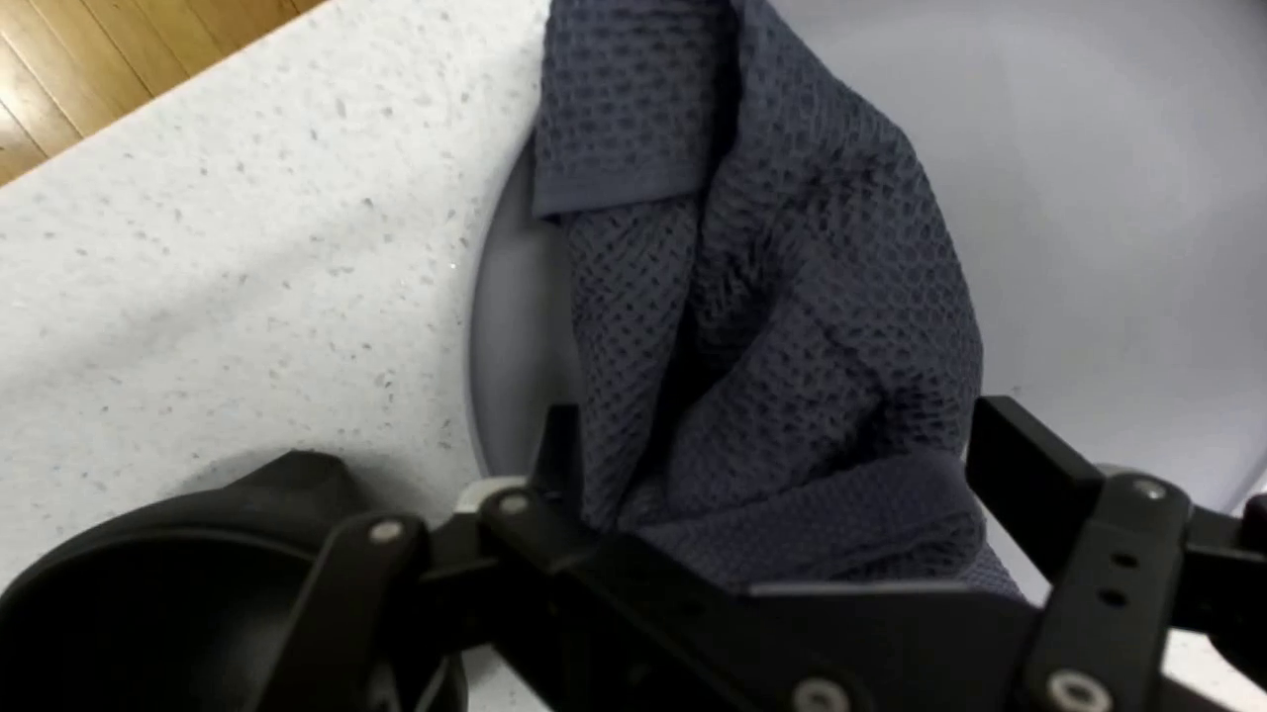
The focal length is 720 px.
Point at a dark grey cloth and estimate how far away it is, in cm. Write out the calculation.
Position in the image: (776, 324)
Edge pixels: (574, 324), (960, 272)
Span in pixels = √((960 − 574)² + (324 − 272)²) = 389 px
Physical span ≈ 9.9 cm
Distance = focal length × physical span / span in pixels = 720 × 9.9 / 389 = 18.3 cm
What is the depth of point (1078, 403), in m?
0.238
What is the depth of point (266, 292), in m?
0.210
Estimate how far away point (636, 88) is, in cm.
16.3
